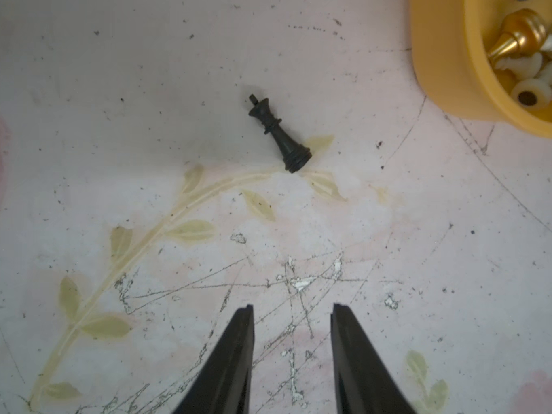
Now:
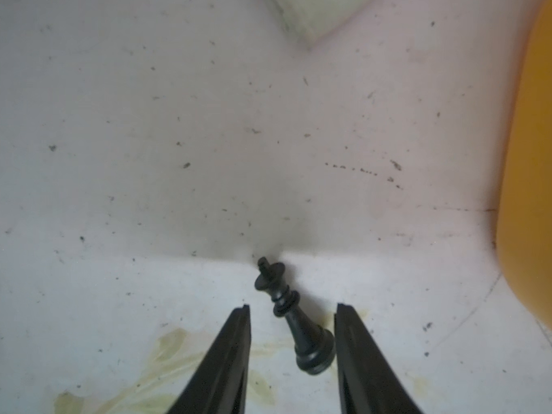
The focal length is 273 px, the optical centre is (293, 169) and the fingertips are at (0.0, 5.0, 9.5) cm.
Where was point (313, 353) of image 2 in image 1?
[295, 154]
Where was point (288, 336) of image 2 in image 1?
[277, 156]
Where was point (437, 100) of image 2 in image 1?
out of view
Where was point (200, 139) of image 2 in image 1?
[199, 16]
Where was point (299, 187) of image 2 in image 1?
[272, 45]
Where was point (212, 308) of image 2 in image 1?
[220, 145]
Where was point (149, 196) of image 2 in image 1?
[167, 62]
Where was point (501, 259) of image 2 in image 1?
[421, 85]
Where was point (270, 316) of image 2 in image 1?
[263, 146]
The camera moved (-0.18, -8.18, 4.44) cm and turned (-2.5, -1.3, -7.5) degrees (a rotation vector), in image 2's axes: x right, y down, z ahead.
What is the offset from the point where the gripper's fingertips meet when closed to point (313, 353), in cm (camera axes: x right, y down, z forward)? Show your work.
In image 1: (295, 154)
Lens distortion: small
Corrected for the turn = (295, 154) rotated by (2.5, 1.3, 7.5) degrees = (304, 143)
Parallax in y = 143 - 353 = -210 px
Pixels from centre = 143 - 169 = -26 px
Depth = (focal length · move down - pixels from centre · move ahead) / parallax = (273 · (-8.18) - (-26) · 4.44) / (-210) = (-2233.14 - (-115.44)) / (-210) = -2117.7 / (-210) = 10.1 cm
Right of the camera ≈ 0.7 cm
Down from the camera ≈ 6.4 cm
From the fingertips = (right, down, depth) - fingertips = (0.7, 6.4, 10.1) - (0.0, 5.0, 9.5) = (0.7, 1.4, 0.6) cm
Between the fingers? maybe
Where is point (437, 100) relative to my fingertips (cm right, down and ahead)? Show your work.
In image 1: out of view, so can't triangulate
Depth by eye ≈ 10.6 cm
Right of the camera ≈ 5.6 cm
Down from the camera ≈ -2.5 cm
From the fingertips = (right, down, depth) - fingertips = (5.6, -2.5, 10.6) - (0.0, 5.0, 9.5) = (5.6, -7.5, 1.1) cm
Between the fingers? no
